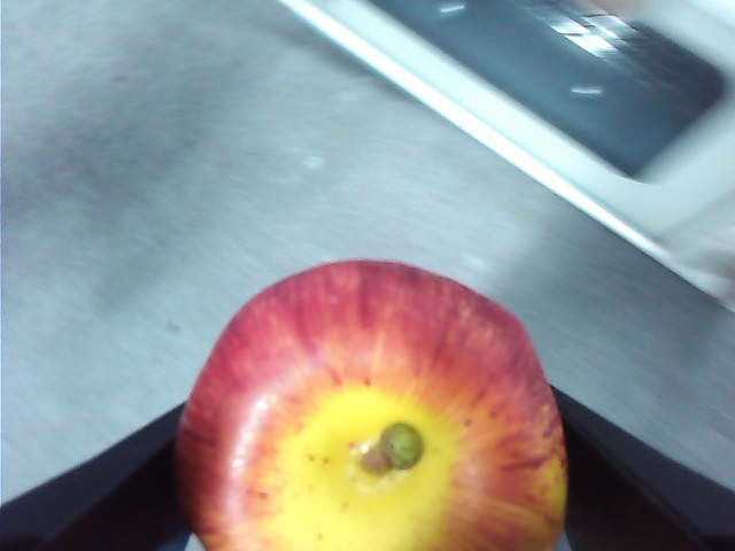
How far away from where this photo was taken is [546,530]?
78 millimetres

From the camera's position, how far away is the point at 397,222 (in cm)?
32.2

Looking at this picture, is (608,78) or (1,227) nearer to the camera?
(608,78)

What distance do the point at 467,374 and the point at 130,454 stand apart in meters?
0.058

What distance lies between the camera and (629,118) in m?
0.218

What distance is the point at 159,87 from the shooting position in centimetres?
35.0

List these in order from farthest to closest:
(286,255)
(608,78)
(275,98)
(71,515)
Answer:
1. (275,98)
2. (286,255)
3. (608,78)
4. (71,515)

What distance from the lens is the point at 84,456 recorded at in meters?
0.303

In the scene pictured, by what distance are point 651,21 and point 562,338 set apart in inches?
7.08

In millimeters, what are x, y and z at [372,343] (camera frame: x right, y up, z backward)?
(-1, -11, -78)

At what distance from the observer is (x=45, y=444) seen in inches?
12.03

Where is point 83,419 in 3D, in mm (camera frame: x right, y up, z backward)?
(-173, -86, -307)

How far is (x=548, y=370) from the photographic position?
30.1cm

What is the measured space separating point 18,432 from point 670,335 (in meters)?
0.386

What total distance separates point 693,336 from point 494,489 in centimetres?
27.9

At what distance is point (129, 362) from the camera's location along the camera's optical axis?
0.313 metres

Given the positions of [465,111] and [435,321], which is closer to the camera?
[435,321]
